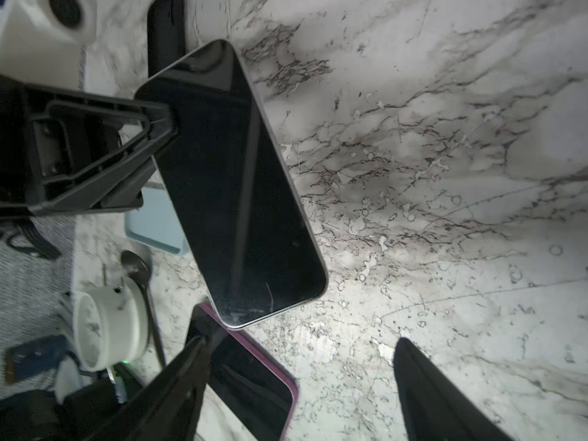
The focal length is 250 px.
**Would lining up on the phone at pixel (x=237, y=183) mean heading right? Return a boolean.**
false

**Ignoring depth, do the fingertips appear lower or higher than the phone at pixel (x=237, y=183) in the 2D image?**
lower

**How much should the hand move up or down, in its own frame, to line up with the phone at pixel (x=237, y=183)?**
3.8cm up

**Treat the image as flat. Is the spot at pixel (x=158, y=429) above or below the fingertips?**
below

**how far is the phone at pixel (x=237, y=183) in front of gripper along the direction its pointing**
7.1cm

